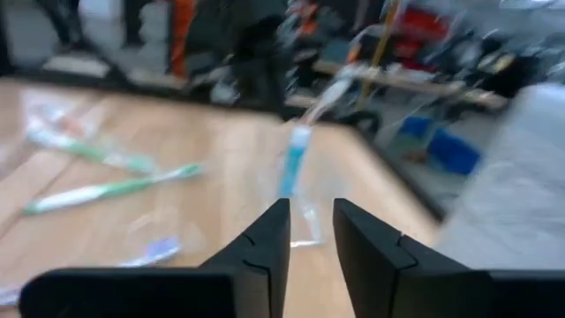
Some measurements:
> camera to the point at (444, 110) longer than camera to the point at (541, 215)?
Yes.
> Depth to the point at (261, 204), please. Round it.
Around 36 centimeters.
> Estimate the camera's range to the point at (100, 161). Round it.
Around 37 centimeters.
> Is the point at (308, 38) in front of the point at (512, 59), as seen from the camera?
Yes.
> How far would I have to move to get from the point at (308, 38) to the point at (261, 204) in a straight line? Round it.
Around 22 centimeters.
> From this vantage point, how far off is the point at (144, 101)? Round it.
Around 58 centimeters.
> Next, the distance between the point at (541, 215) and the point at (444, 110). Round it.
Around 304 centimeters.
